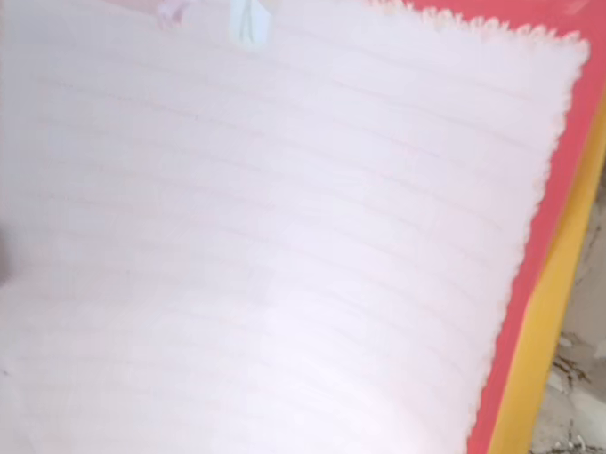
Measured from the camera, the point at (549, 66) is 11.9 cm away.
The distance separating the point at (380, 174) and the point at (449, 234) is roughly 2.2 cm.
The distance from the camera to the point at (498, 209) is 12.7 cm.
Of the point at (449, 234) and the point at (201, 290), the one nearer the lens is the point at (449, 234).
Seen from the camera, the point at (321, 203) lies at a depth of 15.1 cm.
